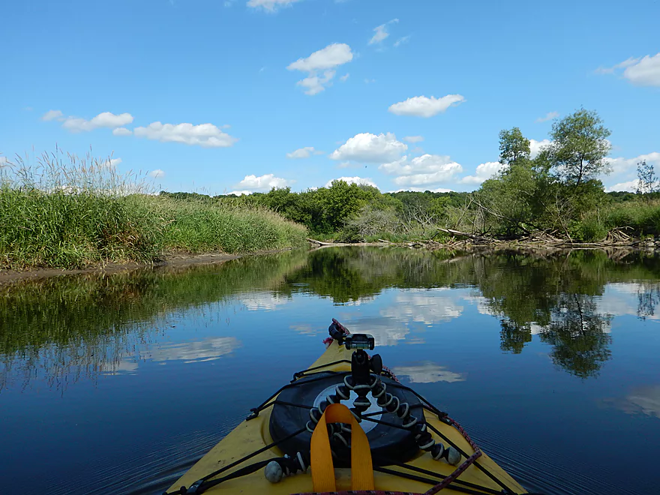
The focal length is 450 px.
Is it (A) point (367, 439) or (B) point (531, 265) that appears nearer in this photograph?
(A) point (367, 439)

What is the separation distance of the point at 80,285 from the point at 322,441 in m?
10.4

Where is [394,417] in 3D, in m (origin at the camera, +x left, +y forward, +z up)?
(-0.32, 2.22, -0.84)

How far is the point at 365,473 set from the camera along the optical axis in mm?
1746

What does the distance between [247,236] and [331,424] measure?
21580 mm

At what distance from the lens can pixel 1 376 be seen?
4445 millimetres

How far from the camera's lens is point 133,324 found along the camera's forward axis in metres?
6.67

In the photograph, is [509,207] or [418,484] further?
[509,207]

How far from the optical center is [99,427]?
133 inches

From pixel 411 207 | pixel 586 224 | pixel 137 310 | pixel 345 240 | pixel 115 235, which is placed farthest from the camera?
pixel 411 207

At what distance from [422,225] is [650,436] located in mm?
31882

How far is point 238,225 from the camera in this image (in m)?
22.2

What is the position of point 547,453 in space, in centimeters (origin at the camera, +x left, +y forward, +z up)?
(-142, 292, -134)

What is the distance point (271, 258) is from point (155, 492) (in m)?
19.2

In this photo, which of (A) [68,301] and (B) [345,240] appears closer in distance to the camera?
(A) [68,301]

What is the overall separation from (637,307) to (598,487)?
6396 mm

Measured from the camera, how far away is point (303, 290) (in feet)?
34.2

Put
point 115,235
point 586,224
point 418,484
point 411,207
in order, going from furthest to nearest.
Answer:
point 411,207, point 586,224, point 115,235, point 418,484

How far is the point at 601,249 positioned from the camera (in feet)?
81.3

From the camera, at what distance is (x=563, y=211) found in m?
28.2

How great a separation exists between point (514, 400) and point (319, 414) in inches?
93.3

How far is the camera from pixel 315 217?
52.6 metres

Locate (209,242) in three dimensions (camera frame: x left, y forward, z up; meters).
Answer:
(5.43, 20.20, 0.22)
